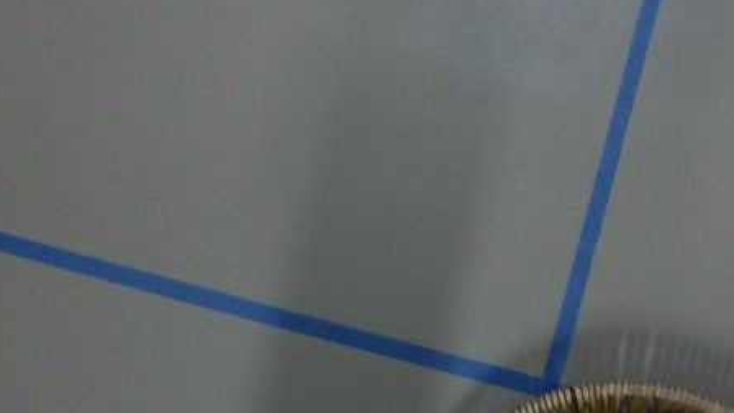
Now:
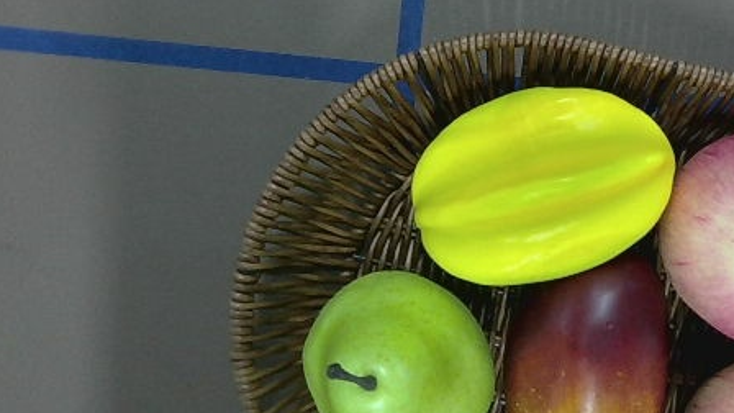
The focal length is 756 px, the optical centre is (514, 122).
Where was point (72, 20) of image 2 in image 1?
[295, 301]
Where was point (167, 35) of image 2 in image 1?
[365, 324]
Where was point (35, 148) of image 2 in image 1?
[242, 401]
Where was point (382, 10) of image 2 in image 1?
[538, 330]
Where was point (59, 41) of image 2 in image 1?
[281, 316]
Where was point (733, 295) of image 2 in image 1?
out of view
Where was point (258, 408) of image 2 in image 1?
out of view
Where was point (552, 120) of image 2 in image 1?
out of view
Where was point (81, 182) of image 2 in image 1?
out of view
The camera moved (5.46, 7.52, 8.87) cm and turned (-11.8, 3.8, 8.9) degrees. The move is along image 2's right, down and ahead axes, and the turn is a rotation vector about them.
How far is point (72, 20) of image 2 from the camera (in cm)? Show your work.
Match in image 1: (295, 301)
Lens distortion: small
Corrected for the turn = (295, 301) rotated by (11.8, -3.8, -8.9) degrees = (266, 180)
Parallax in x = 266 - 72 = 194 px
Pixels from centre = 266 - 514 = -248 px
Depth = (focal length * move right - pixels from centre * move ahead) / parallax = (756 * 5.46 - (-248) * 8.87) / 194 = (4127.76 - (-2199.76)) / 194 = 6327.52 / 194 = 32.6 cm
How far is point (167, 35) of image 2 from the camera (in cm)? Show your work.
Match in image 1: (365, 324)
Lens distortion: small
Corrected for the turn = (365, 324) rotated by (11.8, -3.8, -8.9) degrees = (339, 190)
Parallax in x = 339 - 167 = 172 px
Pixels from centre = 339 - 514 = -175 px
Depth = (focal length * move right - pixels from centre * move ahead) / parallax = (756 * 5.46 - (-175) * 8.87) / 172 = (4127.76 - (-1552.25)) / 172 = 5680.01 / 172 = 33.0 cm
